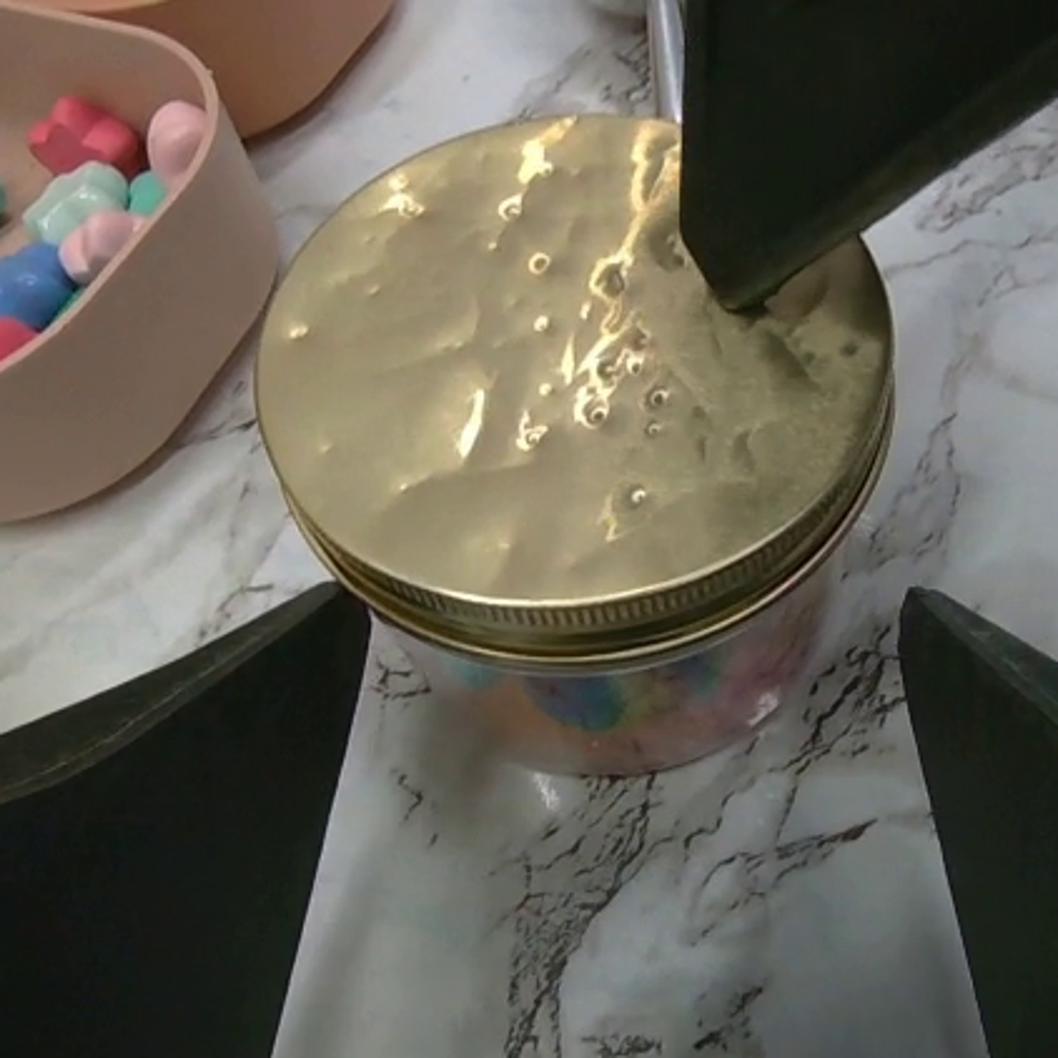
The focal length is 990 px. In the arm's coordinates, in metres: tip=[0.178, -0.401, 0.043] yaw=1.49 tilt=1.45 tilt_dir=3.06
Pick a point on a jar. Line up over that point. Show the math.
Jar: at (562, 382)
Where the gripper would land: (623, 617)
Gap right in the image ≈ -0.004 m
Gap up in the image ≈ 0.013 m
Image right, in the arm's axes = (cos(yaw), sin(yaw)) = (cos(1.49), sin(1.49)) = (0.081, 0.997)
Image up, in the arm's axes = (-sin(yaw), cos(yaw)) = (-0.997, 0.081)
Move = gap right × image right + gap up × image up = -0.004 × (0.081, 0.997) + 0.013 × (-0.997, 0.081) = (-0.013, -0.003) m
Target = tip + move = (0.178, -0.401) + (-0.013, -0.003) = (0.165, -0.404) m
Distance to move = √((-0.013)² + (-0.003)²) = 0.013 m
Lined up already (within 0.02 m)? 0.013 < 0.02, so yes
